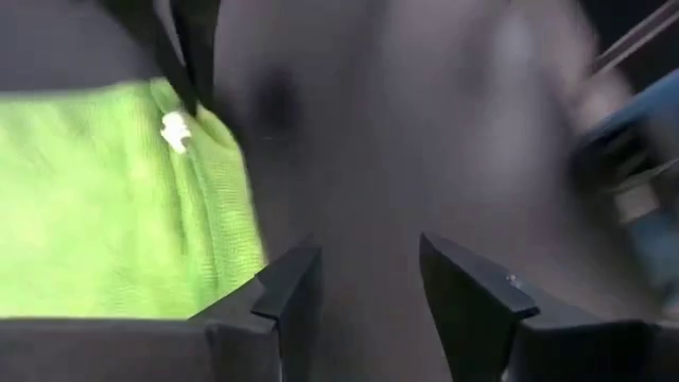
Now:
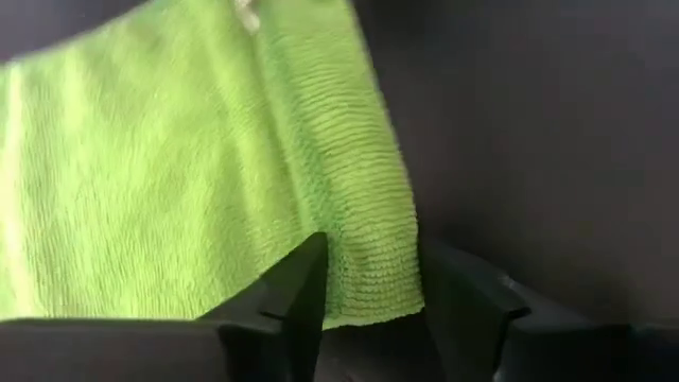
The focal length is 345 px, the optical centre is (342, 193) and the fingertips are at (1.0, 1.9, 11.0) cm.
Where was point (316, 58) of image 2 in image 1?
[224, 178]
